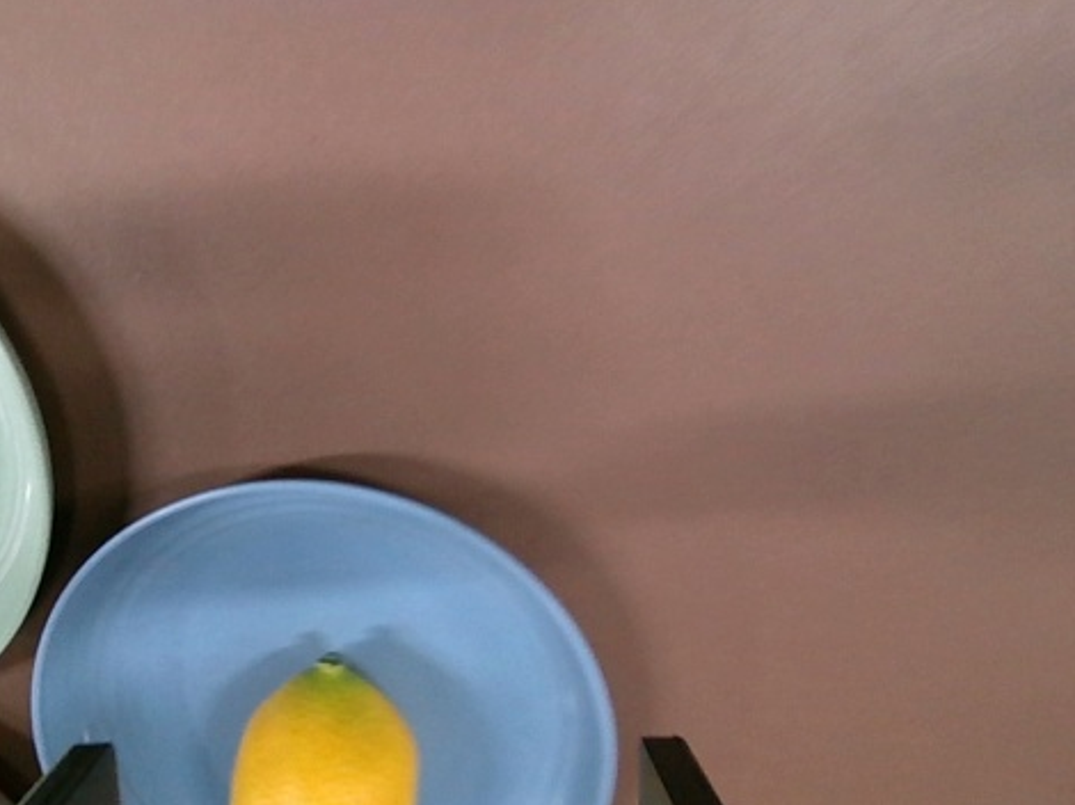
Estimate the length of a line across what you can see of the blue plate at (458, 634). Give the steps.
True size: about 19.7 cm
Edges: (33, 727), (614, 727)
Size in pixels = 614 - 33 = 581 px
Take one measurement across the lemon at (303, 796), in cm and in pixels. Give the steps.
True size: about 5.7 cm
Edges: (232, 796), (417, 796)
Size in pixels = 417 - 232 = 185 px
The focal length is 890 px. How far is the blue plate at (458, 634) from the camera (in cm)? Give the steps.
Depth = focal length * true size / size in pixels = 890 * 19.7 / 581 = 30.2 cm
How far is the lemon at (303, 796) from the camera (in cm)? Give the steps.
Depth = focal length * true size / size in pixels = 890 * 5.7 / 185 = 27.4 cm
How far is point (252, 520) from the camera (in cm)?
28.6
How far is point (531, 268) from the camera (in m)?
0.266
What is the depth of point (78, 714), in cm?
30.9
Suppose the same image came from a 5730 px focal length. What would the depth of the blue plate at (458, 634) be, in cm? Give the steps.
Depth = focal length * true size / size in pixels = 5730 * 19.7 / 581 = 194.3 cm
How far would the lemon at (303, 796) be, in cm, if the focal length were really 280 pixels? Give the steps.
Depth = focal length * true size / size in pixels = 280 * 5.7 / 185 = 8.6 cm
